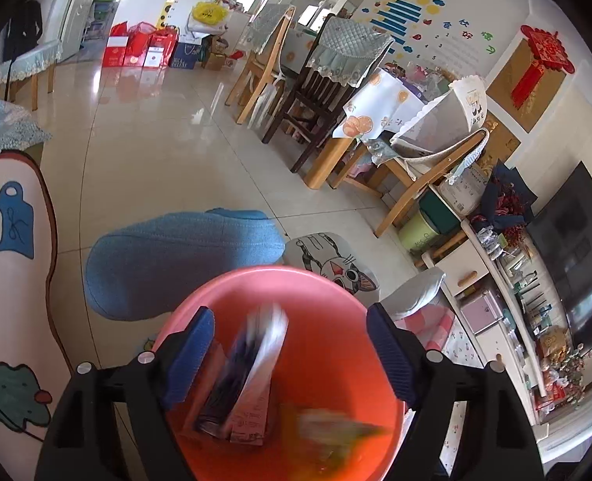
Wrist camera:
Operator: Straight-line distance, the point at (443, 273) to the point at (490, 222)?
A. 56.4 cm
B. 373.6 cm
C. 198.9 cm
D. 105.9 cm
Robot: D.
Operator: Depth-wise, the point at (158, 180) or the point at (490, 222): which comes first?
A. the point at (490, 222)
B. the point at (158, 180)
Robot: B.
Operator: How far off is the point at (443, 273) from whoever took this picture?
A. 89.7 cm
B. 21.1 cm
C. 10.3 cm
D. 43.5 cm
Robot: D.
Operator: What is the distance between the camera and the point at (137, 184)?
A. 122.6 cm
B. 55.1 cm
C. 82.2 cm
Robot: C.
